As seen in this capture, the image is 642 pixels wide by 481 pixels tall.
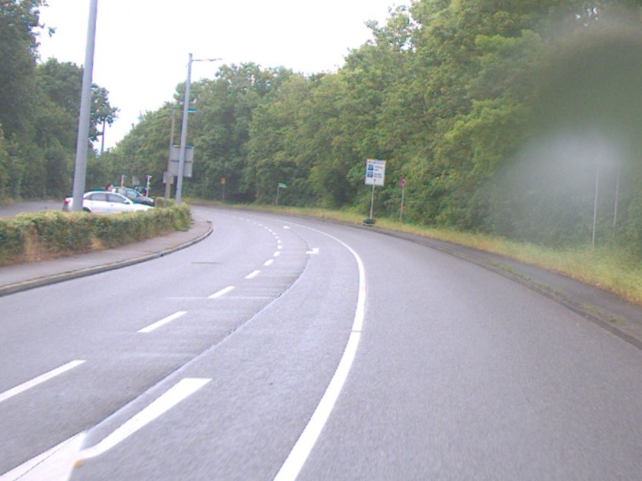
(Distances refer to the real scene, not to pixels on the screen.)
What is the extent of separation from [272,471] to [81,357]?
6.00 metres

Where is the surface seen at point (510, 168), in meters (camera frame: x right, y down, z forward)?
(6.97, -2.55, 46.53)

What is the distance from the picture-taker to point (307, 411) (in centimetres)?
994

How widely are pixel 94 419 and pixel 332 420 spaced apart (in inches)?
67.6

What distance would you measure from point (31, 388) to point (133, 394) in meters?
0.86

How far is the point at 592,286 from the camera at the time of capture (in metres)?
24.3

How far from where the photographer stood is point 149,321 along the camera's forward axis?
57.4 ft

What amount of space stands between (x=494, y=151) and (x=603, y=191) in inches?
381

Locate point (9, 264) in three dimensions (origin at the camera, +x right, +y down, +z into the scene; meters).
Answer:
(-6.16, 0.45, 26.53)

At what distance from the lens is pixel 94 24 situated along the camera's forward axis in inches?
1412

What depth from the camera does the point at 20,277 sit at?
23.9 meters

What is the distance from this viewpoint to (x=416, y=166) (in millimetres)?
74481

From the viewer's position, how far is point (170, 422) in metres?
9.44

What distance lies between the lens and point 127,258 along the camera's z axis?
33765mm

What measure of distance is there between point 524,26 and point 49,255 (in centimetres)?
2854

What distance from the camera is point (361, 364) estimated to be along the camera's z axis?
1290cm

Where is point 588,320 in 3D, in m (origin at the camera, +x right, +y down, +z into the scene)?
(3.84, 1.10, 18.04)
